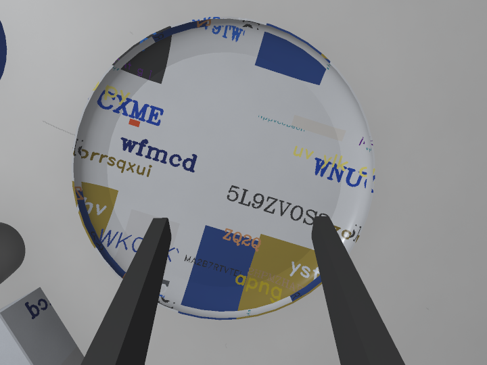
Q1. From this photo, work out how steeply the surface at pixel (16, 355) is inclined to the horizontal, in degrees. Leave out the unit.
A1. 0

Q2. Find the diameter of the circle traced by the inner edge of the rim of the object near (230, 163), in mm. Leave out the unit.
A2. 201

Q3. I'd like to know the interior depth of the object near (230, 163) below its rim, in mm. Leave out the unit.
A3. 13

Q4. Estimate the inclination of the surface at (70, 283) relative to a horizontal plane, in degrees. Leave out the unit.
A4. 0

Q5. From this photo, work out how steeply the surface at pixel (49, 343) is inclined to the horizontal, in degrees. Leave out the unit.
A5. 90

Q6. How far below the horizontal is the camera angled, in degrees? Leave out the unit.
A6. 86

